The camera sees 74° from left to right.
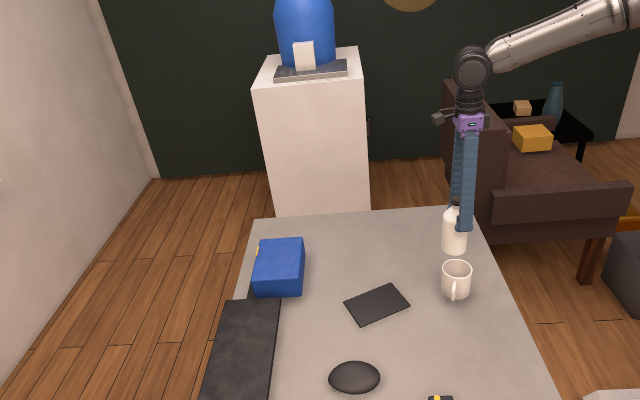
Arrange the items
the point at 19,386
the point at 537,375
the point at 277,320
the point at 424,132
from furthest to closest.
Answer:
the point at 424,132, the point at 19,386, the point at 277,320, the point at 537,375

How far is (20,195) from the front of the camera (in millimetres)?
2395

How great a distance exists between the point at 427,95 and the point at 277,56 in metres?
1.249

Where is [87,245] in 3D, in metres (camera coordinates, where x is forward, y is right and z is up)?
(2.951, -1.602, -0.314)

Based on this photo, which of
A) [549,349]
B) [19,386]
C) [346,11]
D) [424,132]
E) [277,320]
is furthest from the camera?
[424,132]

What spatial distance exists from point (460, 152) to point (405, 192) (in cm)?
216.9

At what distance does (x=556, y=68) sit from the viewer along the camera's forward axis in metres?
3.203

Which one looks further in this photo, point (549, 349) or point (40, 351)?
point (40, 351)

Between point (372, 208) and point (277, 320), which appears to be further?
point (372, 208)

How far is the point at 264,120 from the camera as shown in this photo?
2363 mm

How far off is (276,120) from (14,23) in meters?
1.613

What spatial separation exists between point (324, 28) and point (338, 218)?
1.137 metres

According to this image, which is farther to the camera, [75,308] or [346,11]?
[346,11]

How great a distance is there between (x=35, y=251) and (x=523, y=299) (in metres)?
2.743

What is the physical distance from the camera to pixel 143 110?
11.406ft

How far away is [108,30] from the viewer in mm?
3147

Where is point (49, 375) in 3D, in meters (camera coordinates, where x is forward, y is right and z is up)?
(2.202, -1.391, -0.902)

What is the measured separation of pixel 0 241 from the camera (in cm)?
223.7

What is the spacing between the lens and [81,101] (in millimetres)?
3008

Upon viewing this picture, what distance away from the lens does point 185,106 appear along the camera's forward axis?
3.448 metres

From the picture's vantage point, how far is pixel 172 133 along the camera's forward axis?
3.580 meters

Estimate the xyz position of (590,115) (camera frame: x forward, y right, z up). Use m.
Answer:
(3.393, 2.143, 0.669)

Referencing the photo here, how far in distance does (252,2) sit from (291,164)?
4.346ft
